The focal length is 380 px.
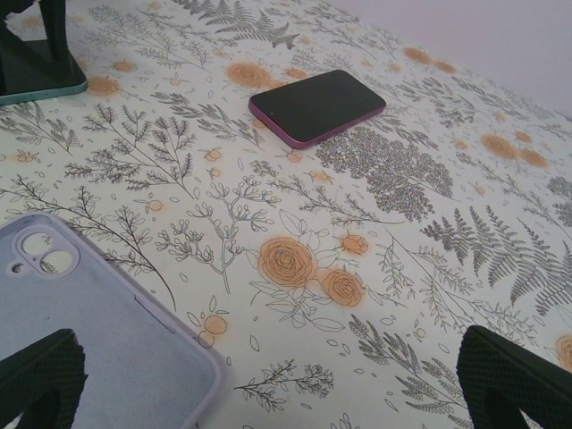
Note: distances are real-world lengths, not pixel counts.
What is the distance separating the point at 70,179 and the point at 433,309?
0.261 metres

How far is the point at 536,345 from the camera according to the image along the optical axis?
10.50 inches

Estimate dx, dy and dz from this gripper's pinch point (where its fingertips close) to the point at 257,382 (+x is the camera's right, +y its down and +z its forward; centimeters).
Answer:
(-1.2, 5.4, 10.6)

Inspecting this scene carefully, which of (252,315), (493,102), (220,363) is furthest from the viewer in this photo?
(493,102)

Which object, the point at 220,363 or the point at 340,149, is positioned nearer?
the point at 220,363

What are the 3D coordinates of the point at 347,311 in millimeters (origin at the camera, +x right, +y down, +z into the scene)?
(38, 61, 244)

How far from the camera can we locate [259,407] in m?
0.194

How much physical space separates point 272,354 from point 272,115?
206 millimetres

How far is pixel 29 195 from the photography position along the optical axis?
0.235m

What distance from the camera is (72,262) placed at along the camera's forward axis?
0.213m

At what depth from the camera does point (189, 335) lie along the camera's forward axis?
0.680 ft

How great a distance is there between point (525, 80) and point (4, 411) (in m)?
0.620

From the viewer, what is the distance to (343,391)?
0.693 ft

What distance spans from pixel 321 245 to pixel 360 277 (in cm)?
3.5

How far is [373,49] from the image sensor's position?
0.502 m

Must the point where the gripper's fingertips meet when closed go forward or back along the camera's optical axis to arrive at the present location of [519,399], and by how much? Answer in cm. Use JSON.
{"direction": "back", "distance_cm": 2.0}

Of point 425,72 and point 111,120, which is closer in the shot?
point 111,120

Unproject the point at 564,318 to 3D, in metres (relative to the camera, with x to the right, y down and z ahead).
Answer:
(0.205, 0.077, 0.290)

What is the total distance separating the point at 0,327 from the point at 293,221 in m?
0.184

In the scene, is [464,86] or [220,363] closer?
[220,363]

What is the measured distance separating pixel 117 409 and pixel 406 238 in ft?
0.736

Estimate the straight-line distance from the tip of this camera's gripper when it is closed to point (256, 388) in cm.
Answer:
11.9

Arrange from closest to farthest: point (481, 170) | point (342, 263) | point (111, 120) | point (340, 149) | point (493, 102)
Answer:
point (342, 263)
point (111, 120)
point (340, 149)
point (481, 170)
point (493, 102)

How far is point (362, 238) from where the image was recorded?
11.31 inches

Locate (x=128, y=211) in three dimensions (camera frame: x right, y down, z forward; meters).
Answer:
(-0.104, -0.002, 0.247)

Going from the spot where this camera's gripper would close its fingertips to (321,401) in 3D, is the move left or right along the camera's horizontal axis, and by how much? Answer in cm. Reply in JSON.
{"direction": "right", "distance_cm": 2.2}

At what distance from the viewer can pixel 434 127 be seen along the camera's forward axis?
0.417m
